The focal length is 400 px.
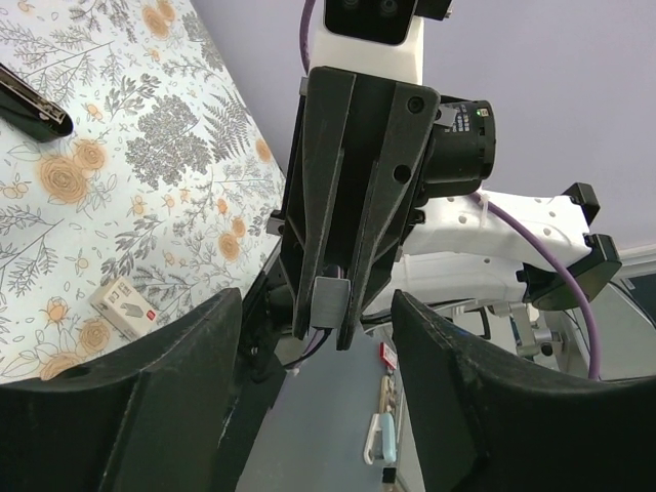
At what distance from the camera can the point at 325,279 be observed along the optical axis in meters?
0.158

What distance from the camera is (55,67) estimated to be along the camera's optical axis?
14.73 inches

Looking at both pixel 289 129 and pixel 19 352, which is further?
pixel 289 129

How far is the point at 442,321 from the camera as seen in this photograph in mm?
108

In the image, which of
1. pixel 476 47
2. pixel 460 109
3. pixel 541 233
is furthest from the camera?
pixel 476 47

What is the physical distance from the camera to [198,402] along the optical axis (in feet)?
0.309

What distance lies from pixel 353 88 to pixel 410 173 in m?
0.049

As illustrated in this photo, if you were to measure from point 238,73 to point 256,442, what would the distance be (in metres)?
0.572

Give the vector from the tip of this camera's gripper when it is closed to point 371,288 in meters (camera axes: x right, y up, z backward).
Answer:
(0.027, -0.002, -0.054)

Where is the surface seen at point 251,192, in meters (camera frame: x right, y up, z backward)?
(-0.105, 0.088, -0.619)

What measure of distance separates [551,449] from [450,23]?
2.150 feet

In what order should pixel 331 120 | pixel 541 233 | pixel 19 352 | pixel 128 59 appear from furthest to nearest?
pixel 128 59
pixel 541 233
pixel 19 352
pixel 331 120

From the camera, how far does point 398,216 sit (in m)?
0.207

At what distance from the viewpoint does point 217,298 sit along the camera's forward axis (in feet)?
0.425

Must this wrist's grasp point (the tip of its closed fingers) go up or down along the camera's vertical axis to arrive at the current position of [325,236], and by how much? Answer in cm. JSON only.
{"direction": "up", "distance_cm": 2.4}

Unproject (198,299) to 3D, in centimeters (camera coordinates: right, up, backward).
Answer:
(-14.1, -5.8, -46.5)

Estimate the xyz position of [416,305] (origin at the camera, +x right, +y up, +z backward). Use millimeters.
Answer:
(29, -17, -121)

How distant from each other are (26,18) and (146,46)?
0.145 metres

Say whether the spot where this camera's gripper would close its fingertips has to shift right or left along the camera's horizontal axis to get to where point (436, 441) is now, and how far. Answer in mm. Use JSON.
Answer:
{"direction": "right", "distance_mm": 27}

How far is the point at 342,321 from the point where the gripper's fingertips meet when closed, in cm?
1.6

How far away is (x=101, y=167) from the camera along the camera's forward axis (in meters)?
0.393

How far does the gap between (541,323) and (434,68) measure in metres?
0.684

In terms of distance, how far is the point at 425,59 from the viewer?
0.614 m

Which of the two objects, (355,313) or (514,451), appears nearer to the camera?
(514,451)

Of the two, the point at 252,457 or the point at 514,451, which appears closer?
the point at 514,451

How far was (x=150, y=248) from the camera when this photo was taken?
42.2cm

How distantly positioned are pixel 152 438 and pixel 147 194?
41.0 centimetres
